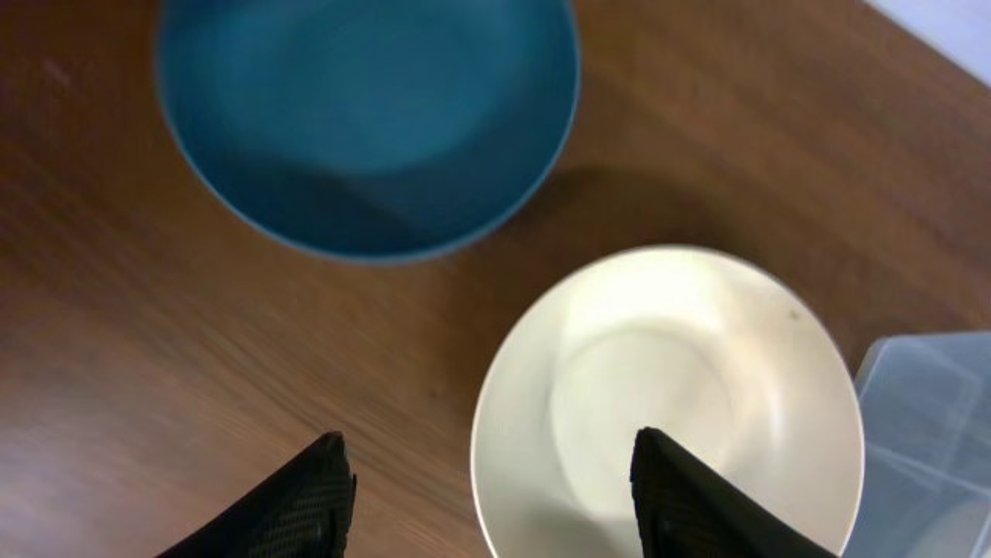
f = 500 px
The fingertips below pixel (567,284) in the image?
yes

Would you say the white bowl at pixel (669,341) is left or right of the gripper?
right

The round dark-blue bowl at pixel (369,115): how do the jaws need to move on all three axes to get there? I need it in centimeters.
left by 7.4, up by 3.0, forward by 23.3

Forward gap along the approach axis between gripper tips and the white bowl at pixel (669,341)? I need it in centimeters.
18.3

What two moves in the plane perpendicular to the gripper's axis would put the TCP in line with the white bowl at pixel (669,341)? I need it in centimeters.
right by 10.3, down by 9.3

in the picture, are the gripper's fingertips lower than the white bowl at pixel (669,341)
yes

